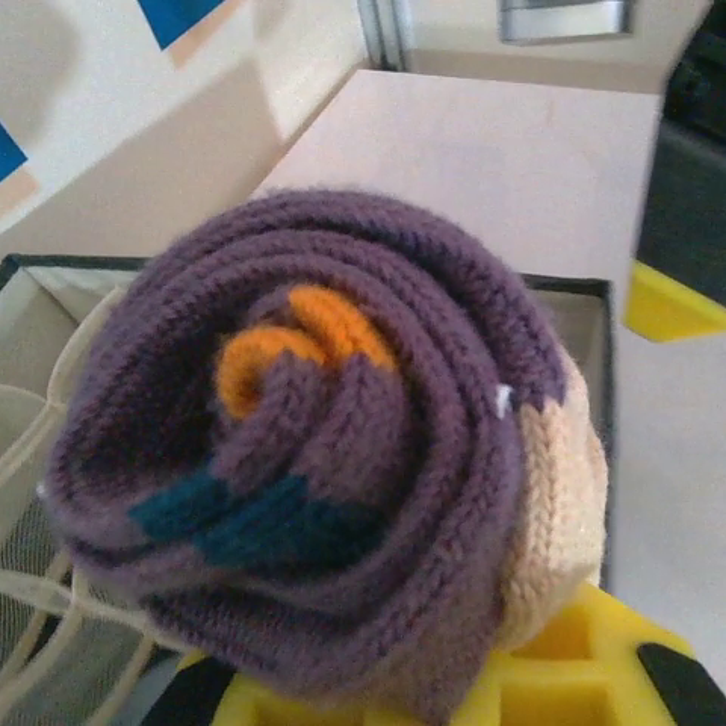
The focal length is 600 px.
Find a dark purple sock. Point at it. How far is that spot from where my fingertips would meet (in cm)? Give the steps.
Where the fingertips would meet: at (440, 583), depth: about 9.4 cm
Dark purple sock: at (325, 456), depth: about 5.2 cm
Forward = object depth - fingertip depth = 5.2 - 9.4 = -4.2 cm
Right of the fingertips: about -1.1 cm
Down from the fingertips: about -2.7 cm
Total distance = sqrt(forward^2 + right^2 + down^2) = sqrt((-4.2)^2 + (-1.1)^2 + (-2.7)^2) = 5.1 cm
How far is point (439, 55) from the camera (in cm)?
62.4
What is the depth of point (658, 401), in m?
0.34
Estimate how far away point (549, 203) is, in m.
0.45
